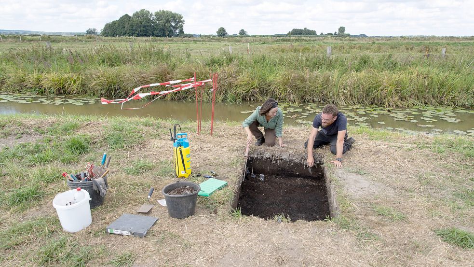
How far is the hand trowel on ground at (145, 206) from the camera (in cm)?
315.6
